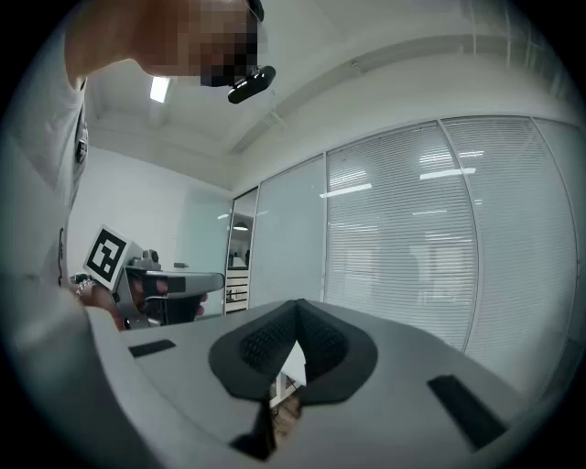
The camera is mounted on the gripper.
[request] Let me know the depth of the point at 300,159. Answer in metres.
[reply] 1.420m or so.
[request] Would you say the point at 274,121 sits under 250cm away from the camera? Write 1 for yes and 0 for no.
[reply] 1
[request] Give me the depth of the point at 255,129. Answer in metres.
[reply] I'd say 2.076m.
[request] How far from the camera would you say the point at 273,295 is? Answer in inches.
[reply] Somewhere near 55.8in.
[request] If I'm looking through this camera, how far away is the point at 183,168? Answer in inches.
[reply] 74.9in, roughly.
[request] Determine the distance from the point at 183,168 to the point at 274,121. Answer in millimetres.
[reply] Roughly 1728mm in a straight line.
